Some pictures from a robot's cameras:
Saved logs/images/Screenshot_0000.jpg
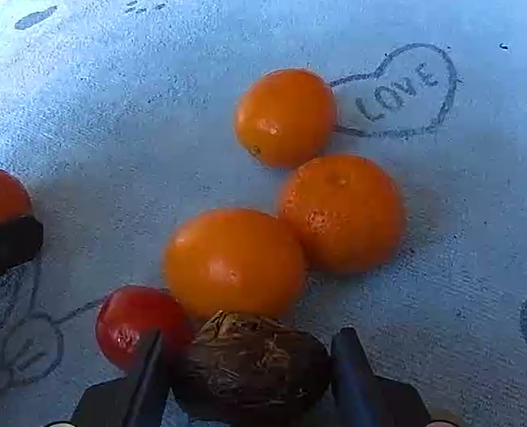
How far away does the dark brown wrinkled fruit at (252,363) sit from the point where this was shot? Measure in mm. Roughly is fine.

109 millimeters.

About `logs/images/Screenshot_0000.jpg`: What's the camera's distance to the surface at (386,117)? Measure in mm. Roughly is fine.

203 millimeters.

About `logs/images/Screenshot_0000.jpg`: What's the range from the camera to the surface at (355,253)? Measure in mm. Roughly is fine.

140 millimeters.

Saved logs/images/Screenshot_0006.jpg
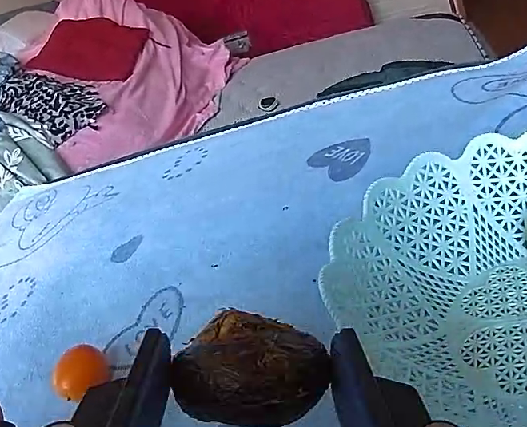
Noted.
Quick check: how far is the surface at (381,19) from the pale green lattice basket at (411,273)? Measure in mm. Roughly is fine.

3236 millimeters.

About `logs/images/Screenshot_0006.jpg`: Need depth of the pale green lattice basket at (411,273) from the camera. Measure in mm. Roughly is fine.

263 millimeters.

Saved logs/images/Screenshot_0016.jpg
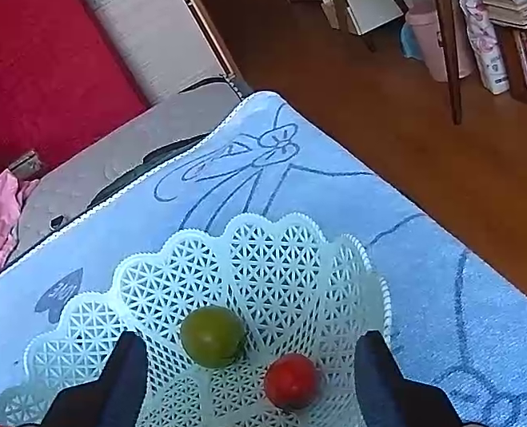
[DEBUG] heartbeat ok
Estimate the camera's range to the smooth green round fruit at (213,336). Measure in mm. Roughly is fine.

259 millimeters.

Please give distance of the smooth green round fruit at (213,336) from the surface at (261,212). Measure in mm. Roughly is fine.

140 millimeters.

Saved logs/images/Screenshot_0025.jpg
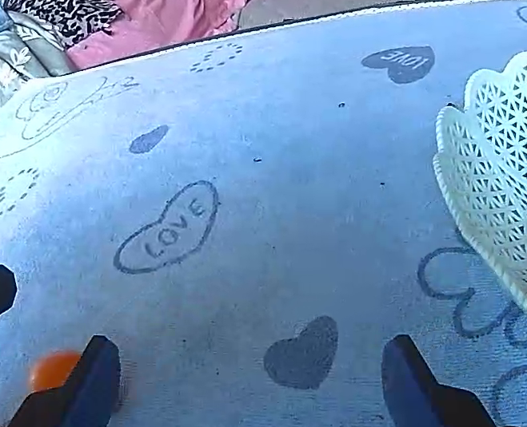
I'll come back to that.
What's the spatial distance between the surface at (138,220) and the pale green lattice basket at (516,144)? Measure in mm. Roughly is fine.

229 millimeters.

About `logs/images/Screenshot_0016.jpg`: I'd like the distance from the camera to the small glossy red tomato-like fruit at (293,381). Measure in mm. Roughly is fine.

215 millimeters.

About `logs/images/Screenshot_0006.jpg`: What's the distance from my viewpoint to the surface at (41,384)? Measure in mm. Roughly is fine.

328 millimeters.

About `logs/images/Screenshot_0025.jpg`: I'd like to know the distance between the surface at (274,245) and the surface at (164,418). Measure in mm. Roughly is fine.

108 millimeters.

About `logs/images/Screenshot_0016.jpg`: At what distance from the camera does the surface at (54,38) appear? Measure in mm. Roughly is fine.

2723 millimeters.

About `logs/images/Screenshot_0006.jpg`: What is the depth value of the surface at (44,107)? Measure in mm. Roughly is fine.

1360 millimeters.

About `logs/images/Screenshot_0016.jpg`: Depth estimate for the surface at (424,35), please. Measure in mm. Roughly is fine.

1998 millimeters.

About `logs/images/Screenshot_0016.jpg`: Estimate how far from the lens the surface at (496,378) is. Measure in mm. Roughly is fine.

190 millimeters.

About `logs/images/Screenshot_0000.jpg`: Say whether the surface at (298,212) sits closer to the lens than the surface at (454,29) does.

Yes.

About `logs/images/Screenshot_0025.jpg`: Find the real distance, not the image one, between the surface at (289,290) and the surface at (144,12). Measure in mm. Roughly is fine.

1431 millimeters.

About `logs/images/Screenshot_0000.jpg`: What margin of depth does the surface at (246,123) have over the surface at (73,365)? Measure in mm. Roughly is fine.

33 millimeters.

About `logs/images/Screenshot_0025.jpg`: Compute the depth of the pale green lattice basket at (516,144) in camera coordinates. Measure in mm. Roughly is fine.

219 millimeters.

